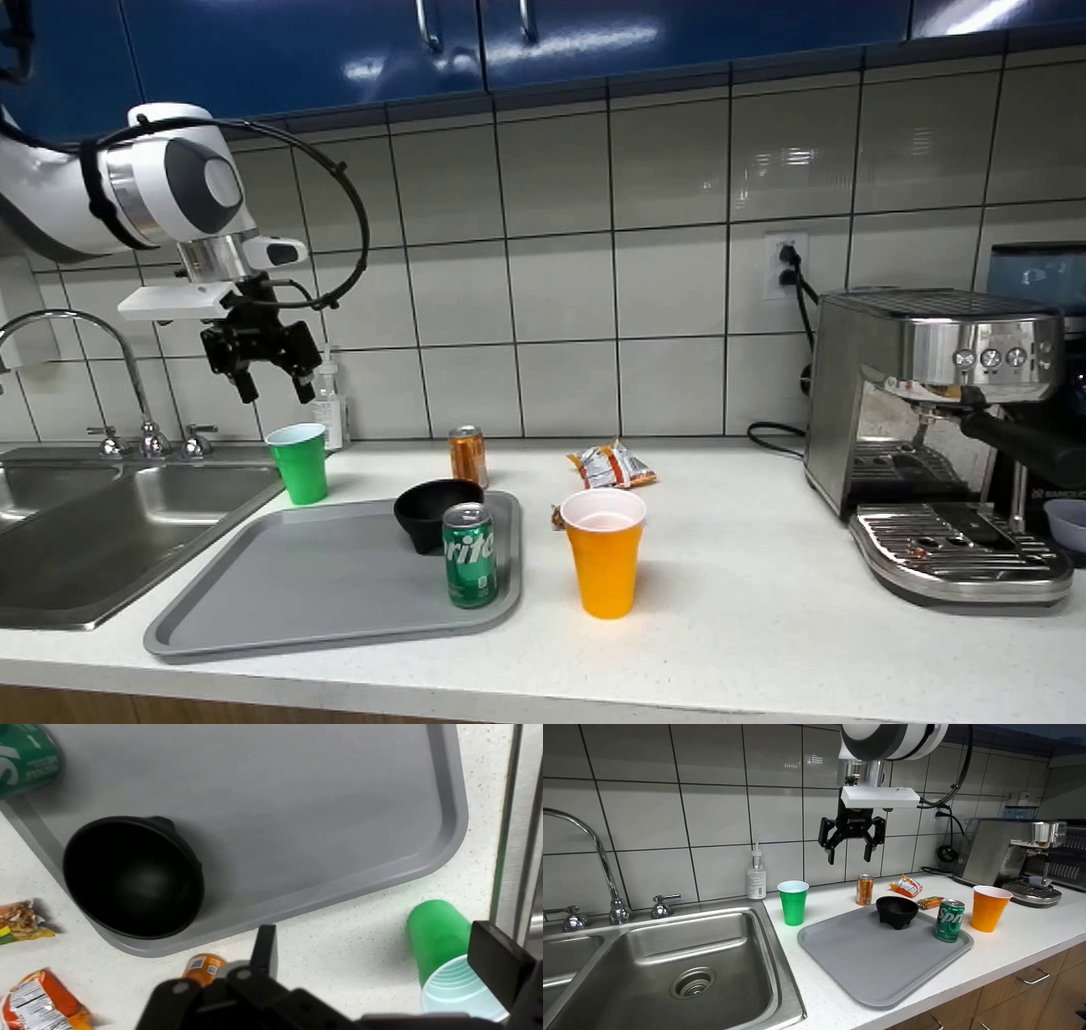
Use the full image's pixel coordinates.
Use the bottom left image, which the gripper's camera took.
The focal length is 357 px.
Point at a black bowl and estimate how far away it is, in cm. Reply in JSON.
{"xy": [134, 878], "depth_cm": 36.7}
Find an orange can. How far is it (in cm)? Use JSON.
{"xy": [204, 968], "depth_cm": 41.6}
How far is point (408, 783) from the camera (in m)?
0.339
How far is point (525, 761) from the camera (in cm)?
33.0
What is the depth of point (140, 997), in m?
0.480
